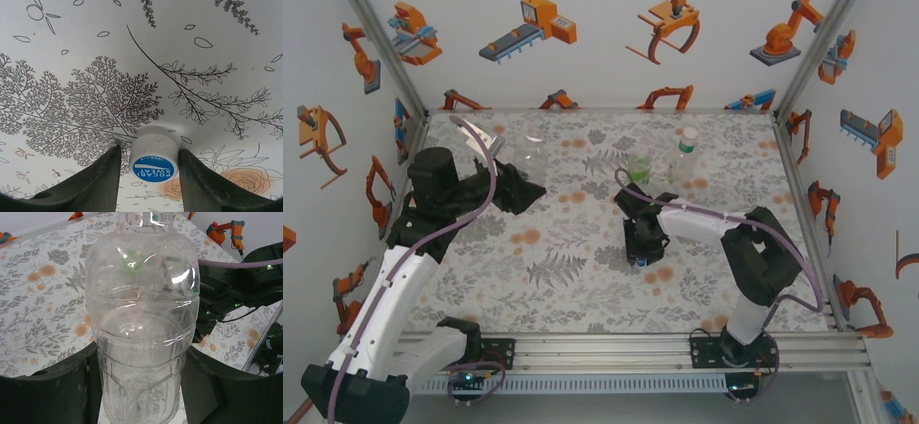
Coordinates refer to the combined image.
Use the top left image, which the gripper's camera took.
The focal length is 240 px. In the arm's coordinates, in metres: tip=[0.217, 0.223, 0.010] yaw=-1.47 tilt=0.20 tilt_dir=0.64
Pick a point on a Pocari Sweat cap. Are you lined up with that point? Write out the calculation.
Pocari Sweat cap: at (153, 159)
Spot straight below the gripper: (149, 152)
Gap right in the image ≈ 0.004 m
Gap up in the image ≈ 0.009 m, after correcting for the viewing angle (in raw pixels, the point is below the landing spot)
Image right, in the arm's axes = (cos(yaw), sin(yaw)) = (cos(-1.47), sin(-1.47)) = (0.101, -0.995)
Image up, in the arm's axes = (-sin(yaw), cos(yaw)) = (0.995, 0.101)
Move = gap right × image right + gap up × image up = 0.004 × (0.101, -0.995) + 0.009 × (0.995, 0.101) = (0.009, -0.003) m
Target = tip + move = (0.217, 0.223) + (0.009, -0.003) = (0.226, 0.220) m
Distance to move = √(0.009² + (-0.003)²) = 0.009 m
Lined up (within 0.02 m)? 0.009 < 0.02, so yes
